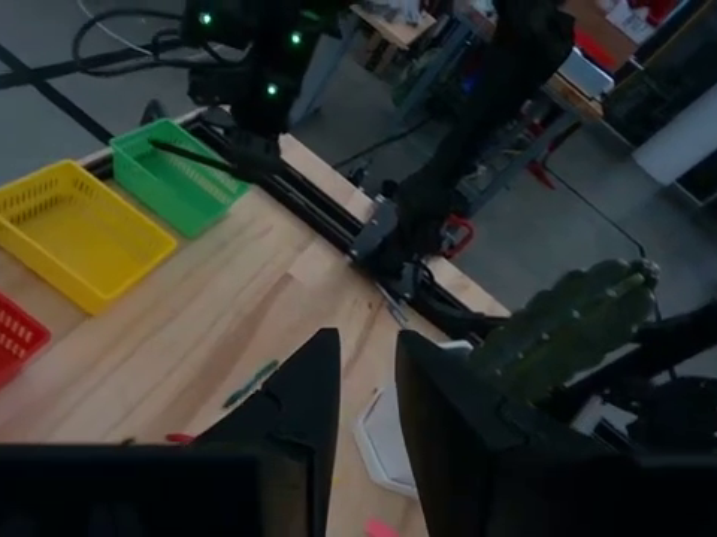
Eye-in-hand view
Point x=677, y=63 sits 191.7 inches from the camera.
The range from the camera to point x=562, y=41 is 20.4 inches.
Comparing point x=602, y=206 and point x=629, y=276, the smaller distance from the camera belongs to point x=629, y=276.
